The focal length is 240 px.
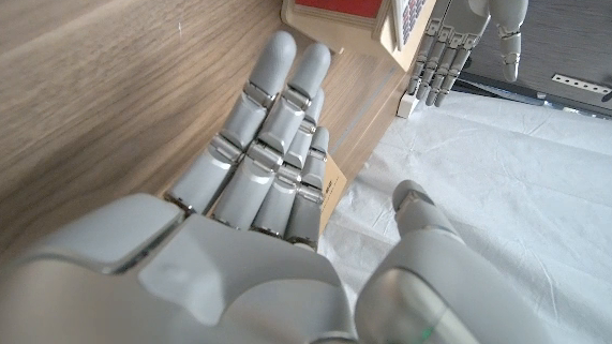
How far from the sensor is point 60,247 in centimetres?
5.4

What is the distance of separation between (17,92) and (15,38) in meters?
0.023

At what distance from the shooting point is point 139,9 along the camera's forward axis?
0.447 ft

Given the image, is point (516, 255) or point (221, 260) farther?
point (516, 255)

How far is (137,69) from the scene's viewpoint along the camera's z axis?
14.6 cm

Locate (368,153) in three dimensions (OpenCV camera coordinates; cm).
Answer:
(15.7, -4.2, 61.0)

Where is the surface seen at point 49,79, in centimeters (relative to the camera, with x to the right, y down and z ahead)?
(-13.0, -4.3, 11.7)

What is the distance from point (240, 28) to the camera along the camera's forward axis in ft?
0.633

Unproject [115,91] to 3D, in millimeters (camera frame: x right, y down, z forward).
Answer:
(-116, -45, 140)

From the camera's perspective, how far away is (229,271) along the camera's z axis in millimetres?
64

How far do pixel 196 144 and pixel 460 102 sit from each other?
110.5cm

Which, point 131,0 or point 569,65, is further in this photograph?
point 569,65

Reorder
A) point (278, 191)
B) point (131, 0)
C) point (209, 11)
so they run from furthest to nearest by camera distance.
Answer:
1. point (209, 11)
2. point (131, 0)
3. point (278, 191)

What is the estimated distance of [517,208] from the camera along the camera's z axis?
0.695 m

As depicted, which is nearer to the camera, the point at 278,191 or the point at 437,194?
the point at 278,191

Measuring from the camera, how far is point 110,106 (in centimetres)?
14.2

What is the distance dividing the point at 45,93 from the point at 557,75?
92.57 inches

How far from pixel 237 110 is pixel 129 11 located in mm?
103

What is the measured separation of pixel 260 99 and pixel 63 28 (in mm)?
111

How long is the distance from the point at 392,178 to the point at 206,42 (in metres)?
0.751

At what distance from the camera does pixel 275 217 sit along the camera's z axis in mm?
97

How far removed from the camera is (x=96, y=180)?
15.0 centimetres

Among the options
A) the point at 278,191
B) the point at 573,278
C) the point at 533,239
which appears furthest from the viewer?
the point at 533,239
